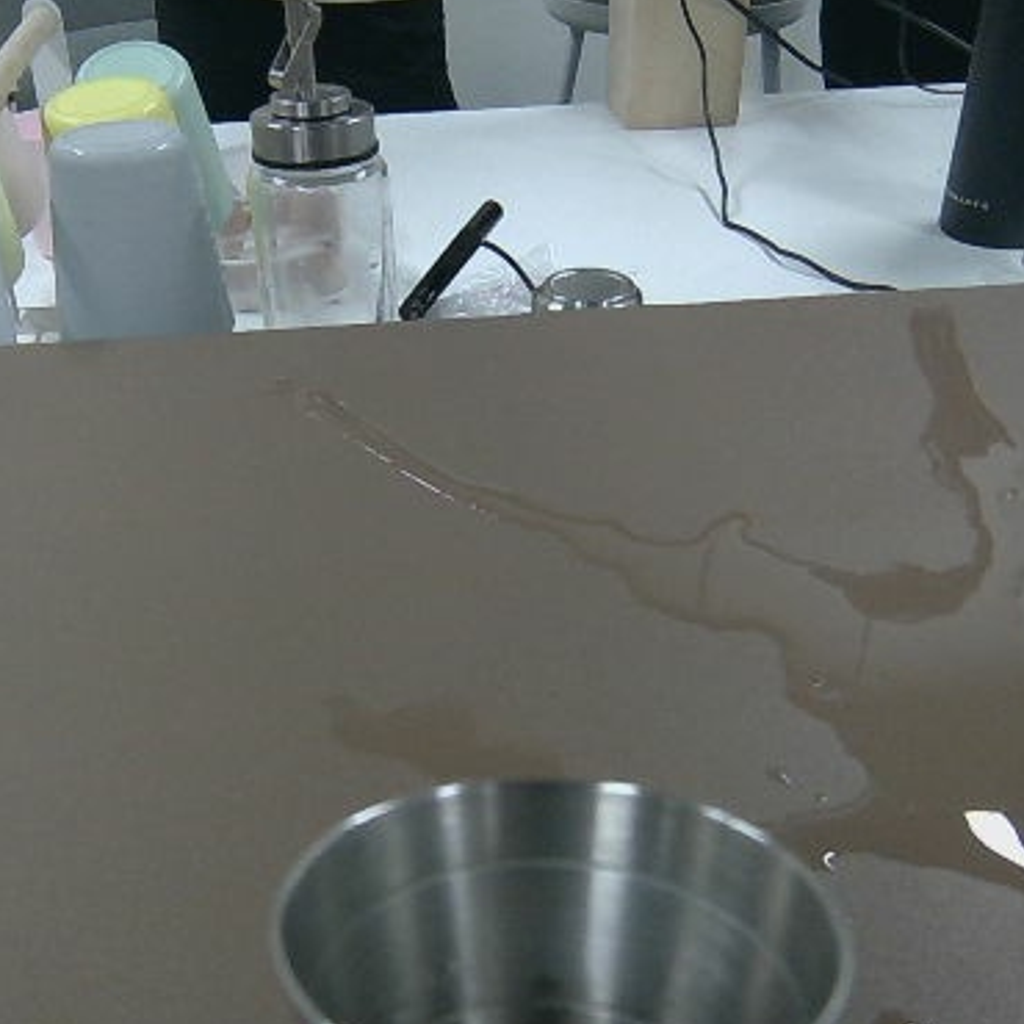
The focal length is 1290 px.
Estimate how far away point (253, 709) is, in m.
0.315
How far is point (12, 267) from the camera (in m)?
0.586
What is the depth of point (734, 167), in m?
0.972
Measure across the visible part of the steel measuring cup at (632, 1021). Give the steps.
Real size ≈ 7.0 cm
Opposite edges: (303, 1021), (839, 1021)
Size in the image = 839 − 303 = 536 px
